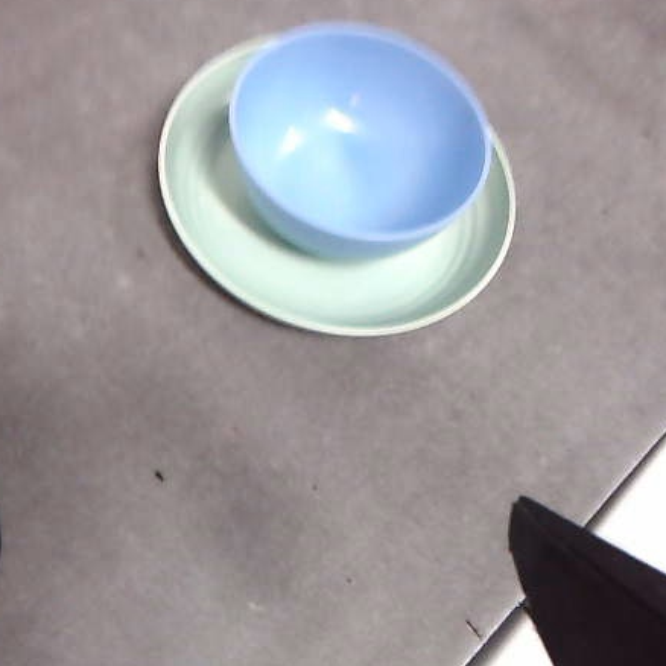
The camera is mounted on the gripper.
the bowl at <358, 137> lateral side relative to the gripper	Right.
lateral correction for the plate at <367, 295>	Right.
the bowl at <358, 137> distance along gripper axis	330 millimeters.
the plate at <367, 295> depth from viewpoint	374 millimeters.
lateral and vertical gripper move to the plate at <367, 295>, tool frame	58 millimeters right and 30 millimeters down.
